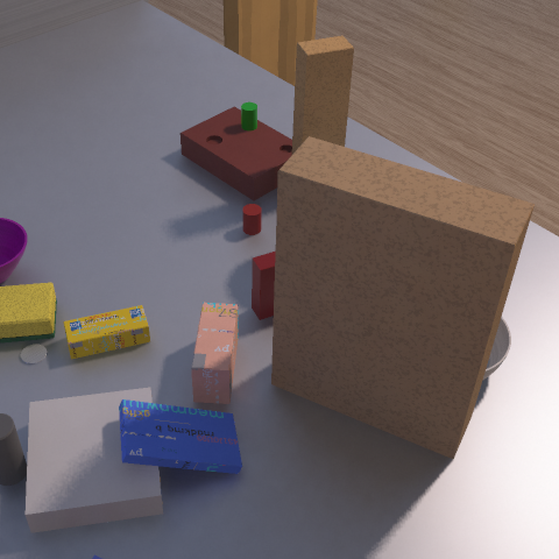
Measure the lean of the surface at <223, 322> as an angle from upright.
90 degrees

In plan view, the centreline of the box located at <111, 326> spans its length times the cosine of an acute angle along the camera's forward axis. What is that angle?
70 degrees

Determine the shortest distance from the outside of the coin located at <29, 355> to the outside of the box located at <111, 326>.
0.8 inches

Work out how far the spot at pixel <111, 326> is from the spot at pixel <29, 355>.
3.4 inches

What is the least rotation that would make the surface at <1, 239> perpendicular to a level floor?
31 degrees

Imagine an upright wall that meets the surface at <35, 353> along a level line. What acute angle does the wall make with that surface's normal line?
0 degrees

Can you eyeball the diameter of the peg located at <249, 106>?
0.8 inches

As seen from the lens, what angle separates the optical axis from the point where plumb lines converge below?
47 degrees

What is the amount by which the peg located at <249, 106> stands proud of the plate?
1.2 inches

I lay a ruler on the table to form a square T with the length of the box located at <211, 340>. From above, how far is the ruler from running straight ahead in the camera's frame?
87 degrees

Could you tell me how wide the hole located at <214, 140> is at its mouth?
0.8 inches

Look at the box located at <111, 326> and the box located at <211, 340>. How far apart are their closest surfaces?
2.1 inches

